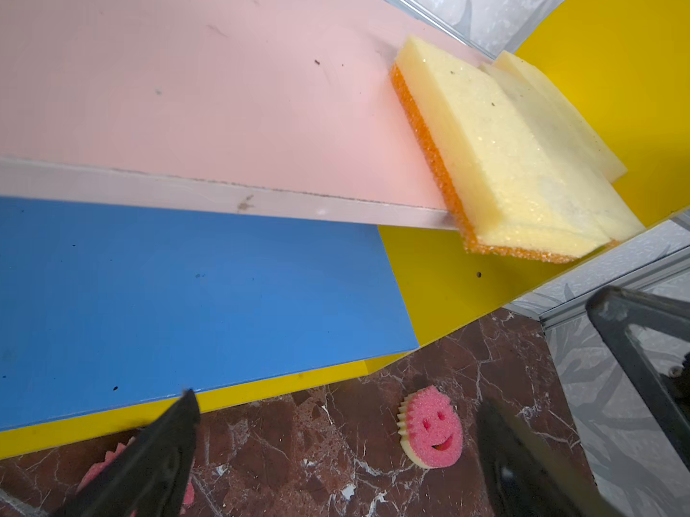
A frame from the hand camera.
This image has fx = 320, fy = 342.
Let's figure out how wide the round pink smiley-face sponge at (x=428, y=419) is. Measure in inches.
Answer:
Around 4.2 inches across.
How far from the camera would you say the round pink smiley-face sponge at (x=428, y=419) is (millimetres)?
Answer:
About 502 millimetres.
